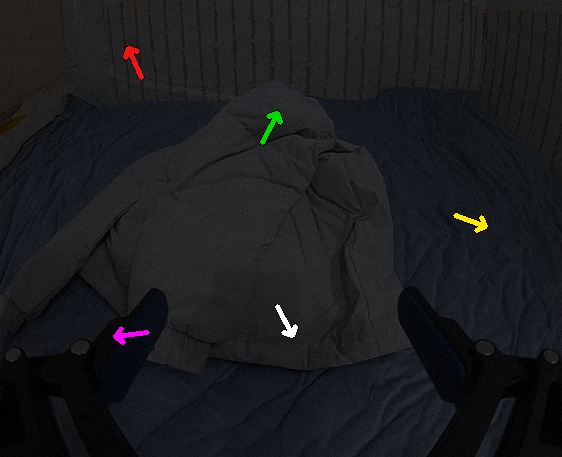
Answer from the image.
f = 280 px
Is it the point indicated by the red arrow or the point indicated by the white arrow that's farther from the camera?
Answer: The point indicated by the red arrow
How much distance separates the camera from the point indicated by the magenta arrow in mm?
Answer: ~72mm
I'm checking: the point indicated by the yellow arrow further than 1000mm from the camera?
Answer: No
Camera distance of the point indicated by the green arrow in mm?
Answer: ~371mm
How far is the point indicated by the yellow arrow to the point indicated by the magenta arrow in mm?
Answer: ~626mm
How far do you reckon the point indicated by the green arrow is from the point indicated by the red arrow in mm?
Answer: ~1188mm
